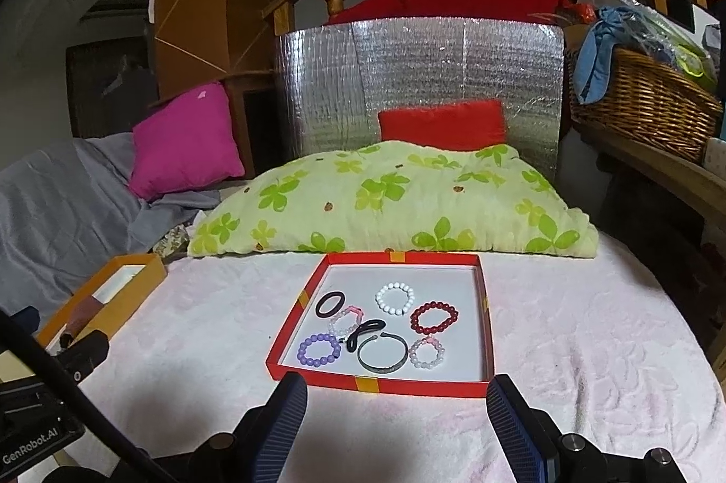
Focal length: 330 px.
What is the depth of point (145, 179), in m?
0.708
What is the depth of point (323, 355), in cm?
40.1
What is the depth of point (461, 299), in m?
0.477
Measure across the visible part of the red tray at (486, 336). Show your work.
Real size ≈ 27.9 cm
Edges: (285, 320), (490, 326)
Size in pixels = √((490 − 285)² + (326 − 320)²) = 205 px
